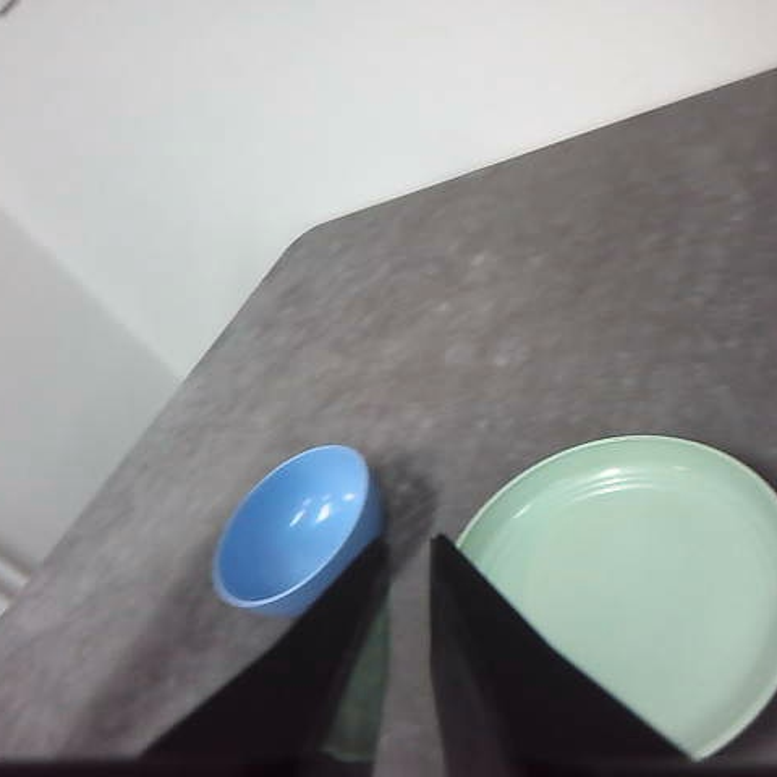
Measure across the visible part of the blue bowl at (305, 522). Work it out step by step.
True span ≈ 13.2 cm
Edges: (227, 601), (365, 463)
Span in pixels = sqrt((365 - 227)^2 + (601 - 463)^2) = 195 px
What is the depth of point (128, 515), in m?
0.77
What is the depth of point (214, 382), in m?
0.89
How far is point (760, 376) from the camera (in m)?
0.45
